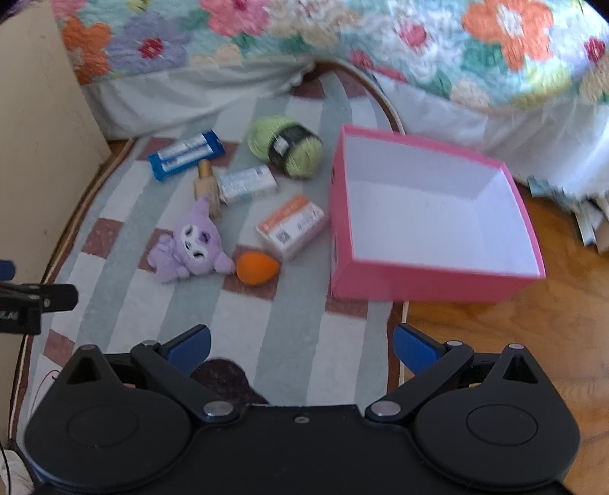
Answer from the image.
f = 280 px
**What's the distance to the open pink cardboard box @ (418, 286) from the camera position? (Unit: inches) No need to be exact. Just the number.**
12

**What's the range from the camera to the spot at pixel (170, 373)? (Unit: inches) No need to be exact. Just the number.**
3

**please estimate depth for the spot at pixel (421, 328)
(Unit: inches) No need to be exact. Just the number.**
14

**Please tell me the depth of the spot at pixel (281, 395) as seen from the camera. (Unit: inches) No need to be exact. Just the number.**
12

